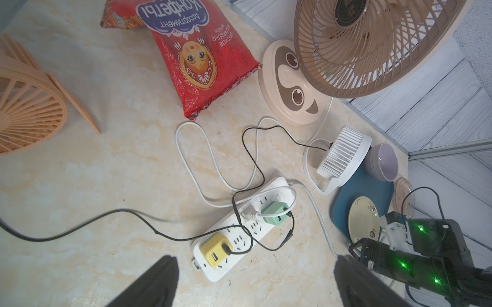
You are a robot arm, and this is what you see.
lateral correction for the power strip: left
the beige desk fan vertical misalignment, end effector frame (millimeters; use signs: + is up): 66
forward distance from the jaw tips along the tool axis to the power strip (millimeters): 169
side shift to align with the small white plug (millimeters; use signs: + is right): -1
